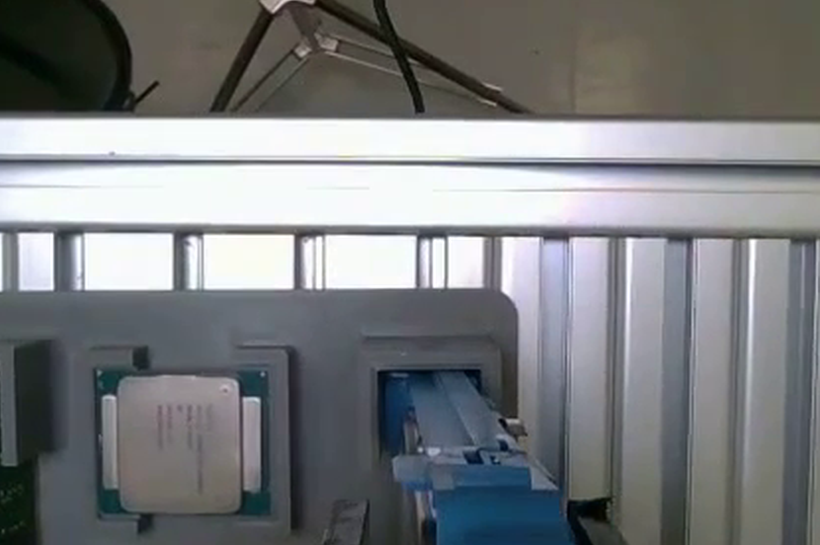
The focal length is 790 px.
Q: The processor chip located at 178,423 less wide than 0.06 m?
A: yes
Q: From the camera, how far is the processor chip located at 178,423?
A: 9.2 in
